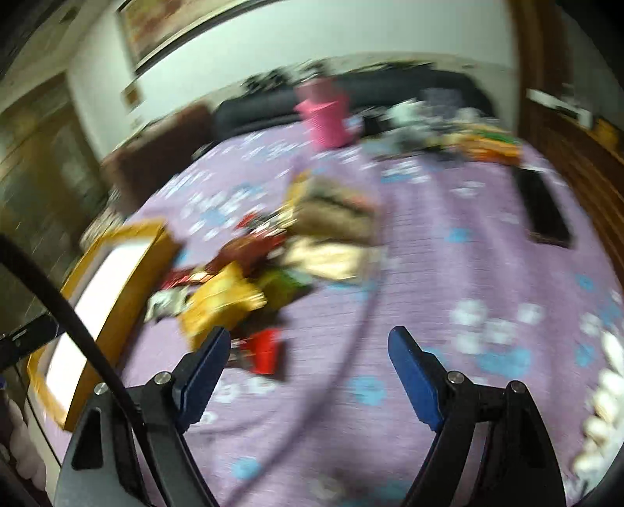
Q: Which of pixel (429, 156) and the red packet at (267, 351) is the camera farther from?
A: Pixel (429, 156).
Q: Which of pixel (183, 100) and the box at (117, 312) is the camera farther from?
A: Pixel (183, 100).
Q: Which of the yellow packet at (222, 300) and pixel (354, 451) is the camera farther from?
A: The yellow packet at (222, 300).
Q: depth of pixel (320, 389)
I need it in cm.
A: 15.0 cm.
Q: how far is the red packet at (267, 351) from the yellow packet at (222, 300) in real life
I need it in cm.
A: 5.2 cm.
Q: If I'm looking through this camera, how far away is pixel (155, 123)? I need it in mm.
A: 1107 mm.
